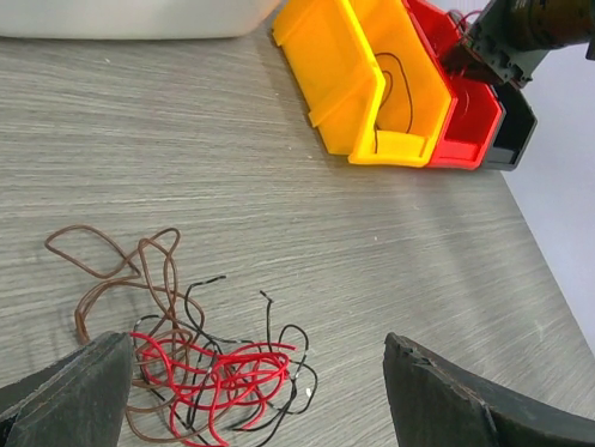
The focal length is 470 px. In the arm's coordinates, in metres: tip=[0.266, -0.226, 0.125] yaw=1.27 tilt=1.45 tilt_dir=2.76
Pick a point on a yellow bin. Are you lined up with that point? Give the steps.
Yellow bin: at (377, 95)
Going straight down, the gripper lands at: (130, 423)
Offset right in the picture ≈ 0.128 m
Offset up in the picture ≈ 0.255 m
Picture right, in the arm's axes = (cos(yaw), sin(yaw)) = (cos(1.27), sin(1.27)) = (0.296, 0.955)
Picture up, in the arm's axes = (-sin(yaw), cos(yaw)) = (-0.955, 0.296)
Move = offset right × picture right + offset up × picture up = 0.128 × (0.296, 0.955) + 0.255 × (-0.955, 0.296) = (-0.206, 0.198) m
Target = tip + move = (0.266, -0.226) + (-0.206, 0.198) = (0.060, -0.028) m
Distance to move = √((-0.206)² + 0.198²) = 0.286 m
Lined up (within 0.02 m)? 0.286 ≥ 0.02, so no
